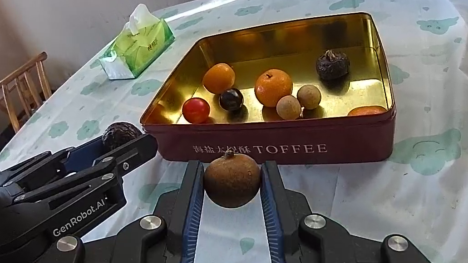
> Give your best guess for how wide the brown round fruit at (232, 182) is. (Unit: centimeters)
About 2.5 centimeters across.
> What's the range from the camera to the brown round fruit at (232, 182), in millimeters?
Roughly 108 millimeters.
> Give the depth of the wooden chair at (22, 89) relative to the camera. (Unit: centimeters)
113.4 centimeters from the camera.
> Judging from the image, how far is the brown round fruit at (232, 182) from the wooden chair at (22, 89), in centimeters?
Somewhere around 148.2 centimeters.
